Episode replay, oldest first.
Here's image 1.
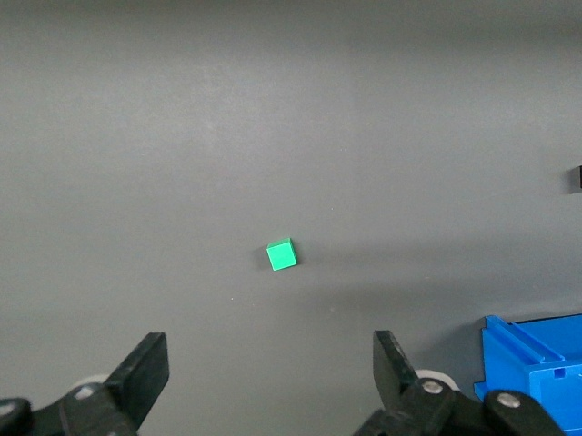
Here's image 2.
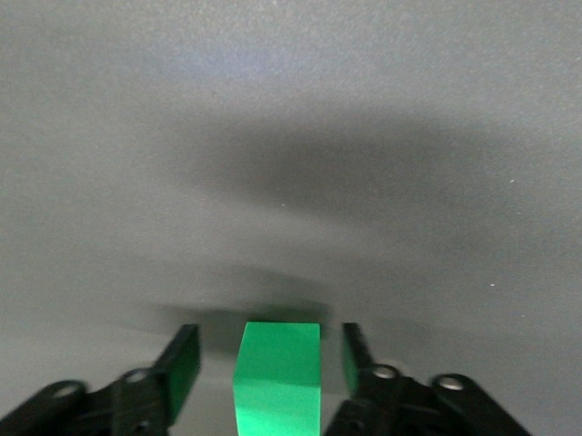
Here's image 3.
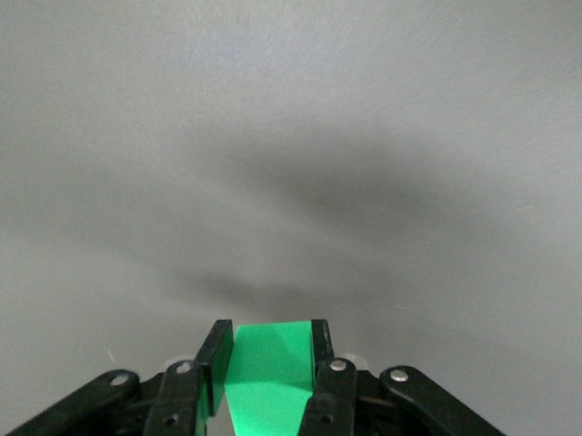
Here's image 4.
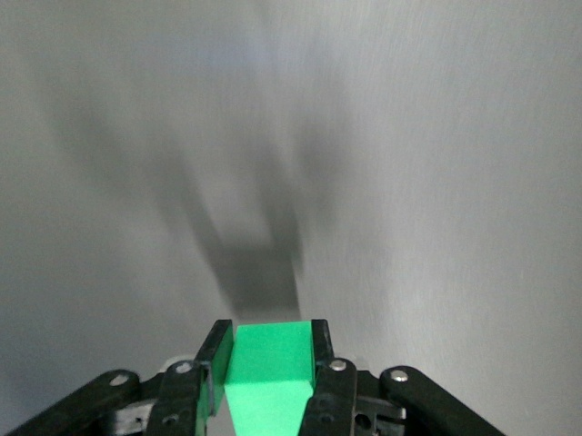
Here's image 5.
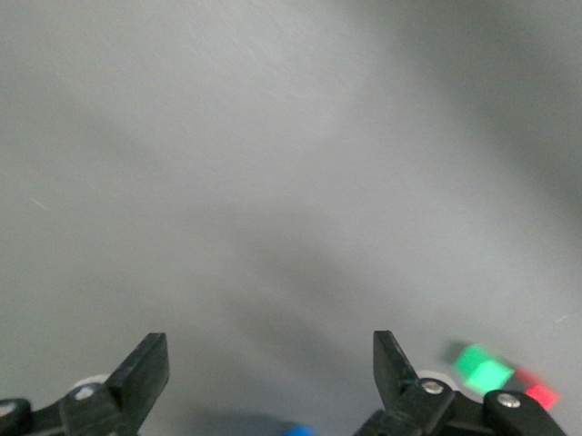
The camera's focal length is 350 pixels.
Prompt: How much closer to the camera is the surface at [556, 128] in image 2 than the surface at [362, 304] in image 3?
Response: 9.9 cm

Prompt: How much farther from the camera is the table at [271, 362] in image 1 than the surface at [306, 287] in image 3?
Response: 35.6 cm

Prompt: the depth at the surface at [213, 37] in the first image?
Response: 50.9 cm

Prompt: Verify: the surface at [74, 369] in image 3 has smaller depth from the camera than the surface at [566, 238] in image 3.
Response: no

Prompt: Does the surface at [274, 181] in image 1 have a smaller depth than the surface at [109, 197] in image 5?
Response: no

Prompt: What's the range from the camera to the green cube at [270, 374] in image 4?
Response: 13.1 cm

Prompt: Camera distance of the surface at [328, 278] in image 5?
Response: 41.1 cm

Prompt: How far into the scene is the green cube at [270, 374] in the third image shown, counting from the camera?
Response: 13.1 cm

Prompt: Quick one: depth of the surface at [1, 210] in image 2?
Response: 14.9 cm

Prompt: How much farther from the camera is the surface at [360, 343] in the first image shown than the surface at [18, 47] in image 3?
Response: 39.5 cm

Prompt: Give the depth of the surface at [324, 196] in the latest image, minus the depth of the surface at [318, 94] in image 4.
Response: 22.4 cm

